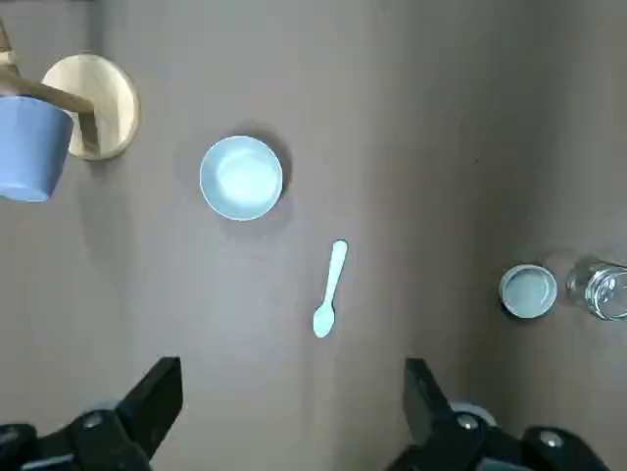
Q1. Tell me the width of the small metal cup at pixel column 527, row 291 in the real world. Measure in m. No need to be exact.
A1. 0.09 metres

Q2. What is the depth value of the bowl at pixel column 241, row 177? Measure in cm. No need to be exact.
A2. 58 centimetres

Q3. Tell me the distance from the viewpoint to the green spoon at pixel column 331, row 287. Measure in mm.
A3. 609 millimetres

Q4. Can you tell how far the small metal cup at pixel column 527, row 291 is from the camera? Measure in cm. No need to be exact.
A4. 60 centimetres

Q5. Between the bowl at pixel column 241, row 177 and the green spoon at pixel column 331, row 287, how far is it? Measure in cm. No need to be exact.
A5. 22 centimetres

